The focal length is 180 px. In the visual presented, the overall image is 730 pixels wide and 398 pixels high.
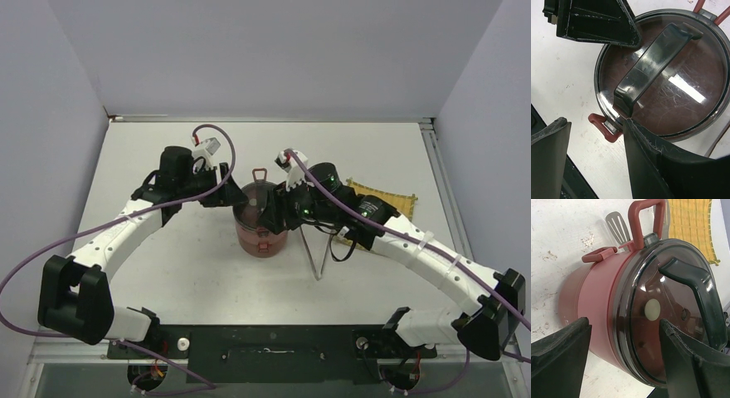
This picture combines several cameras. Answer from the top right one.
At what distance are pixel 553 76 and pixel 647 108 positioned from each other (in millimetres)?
338

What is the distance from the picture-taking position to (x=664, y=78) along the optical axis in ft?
0.634

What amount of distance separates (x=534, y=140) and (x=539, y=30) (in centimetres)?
49.0

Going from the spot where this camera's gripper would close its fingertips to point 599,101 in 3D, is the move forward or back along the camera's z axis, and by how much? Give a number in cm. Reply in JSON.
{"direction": "forward", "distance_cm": 6.2}

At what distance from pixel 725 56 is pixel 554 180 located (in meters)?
0.176

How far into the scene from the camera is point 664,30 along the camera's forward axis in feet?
0.542

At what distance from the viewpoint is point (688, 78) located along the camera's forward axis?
0.627 ft

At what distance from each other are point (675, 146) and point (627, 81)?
8.5 cm

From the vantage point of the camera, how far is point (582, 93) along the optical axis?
1.361ft

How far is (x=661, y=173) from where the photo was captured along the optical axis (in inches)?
2.63

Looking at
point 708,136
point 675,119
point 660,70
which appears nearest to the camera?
point 660,70

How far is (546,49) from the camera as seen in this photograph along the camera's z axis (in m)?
0.456

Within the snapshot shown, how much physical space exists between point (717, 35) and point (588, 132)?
30.8 cm

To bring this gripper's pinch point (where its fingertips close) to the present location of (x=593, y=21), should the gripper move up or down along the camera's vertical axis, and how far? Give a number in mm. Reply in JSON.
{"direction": "up", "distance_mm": 93}

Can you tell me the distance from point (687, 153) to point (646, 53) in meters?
0.103

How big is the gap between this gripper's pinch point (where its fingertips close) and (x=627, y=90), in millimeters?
41

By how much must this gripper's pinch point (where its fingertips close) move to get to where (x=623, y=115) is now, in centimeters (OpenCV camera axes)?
(2.1, -0.1, 4.6)

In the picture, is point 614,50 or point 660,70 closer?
point 660,70

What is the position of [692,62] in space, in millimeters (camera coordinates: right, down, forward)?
(61, -37, 193)

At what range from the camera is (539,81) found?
449mm

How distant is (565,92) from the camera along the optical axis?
0.427 m

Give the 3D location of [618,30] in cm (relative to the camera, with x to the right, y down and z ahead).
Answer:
(-1.2, -7.0, 18.3)

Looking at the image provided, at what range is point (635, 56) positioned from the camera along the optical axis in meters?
0.212

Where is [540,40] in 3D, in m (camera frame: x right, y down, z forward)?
(-0.250, -0.166, 0.466)

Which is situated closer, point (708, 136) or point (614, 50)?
point (614, 50)

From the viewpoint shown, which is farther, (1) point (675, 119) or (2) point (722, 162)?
(1) point (675, 119)

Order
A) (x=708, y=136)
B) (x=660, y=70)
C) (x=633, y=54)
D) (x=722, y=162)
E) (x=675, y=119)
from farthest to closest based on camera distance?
1. (x=708, y=136)
2. (x=633, y=54)
3. (x=675, y=119)
4. (x=660, y=70)
5. (x=722, y=162)
